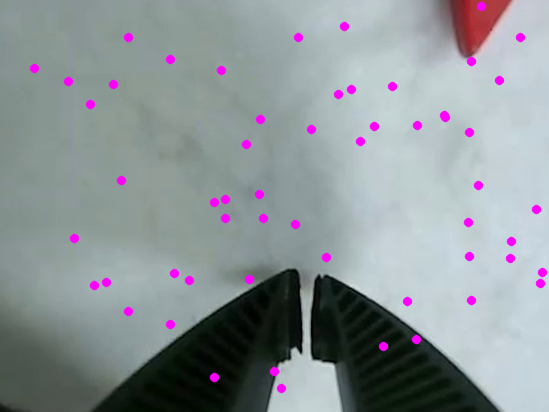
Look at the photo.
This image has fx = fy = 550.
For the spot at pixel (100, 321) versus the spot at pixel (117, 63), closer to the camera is the spot at pixel (117, 63).
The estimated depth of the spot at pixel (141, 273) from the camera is 125 millimetres.
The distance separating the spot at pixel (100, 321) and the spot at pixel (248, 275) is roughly 35 millimetres.
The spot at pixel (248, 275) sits 124 millimetres from the camera.
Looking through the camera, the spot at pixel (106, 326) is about 130 millimetres away.
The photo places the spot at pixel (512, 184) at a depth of 114 millimetres.
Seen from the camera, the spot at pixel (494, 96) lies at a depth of 108 millimetres.
